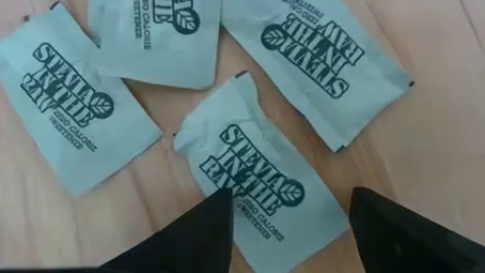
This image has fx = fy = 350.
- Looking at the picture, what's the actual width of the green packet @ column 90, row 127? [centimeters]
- roughly 3.0 centimeters
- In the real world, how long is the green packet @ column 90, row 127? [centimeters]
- roughly 6.0 centimeters
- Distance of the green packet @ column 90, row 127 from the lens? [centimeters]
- roughly 11.4 centimeters
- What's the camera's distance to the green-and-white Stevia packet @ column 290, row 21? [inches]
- roughly 4.3 inches
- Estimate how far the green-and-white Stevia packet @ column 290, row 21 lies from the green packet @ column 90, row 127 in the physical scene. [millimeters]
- roughly 74 millimeters
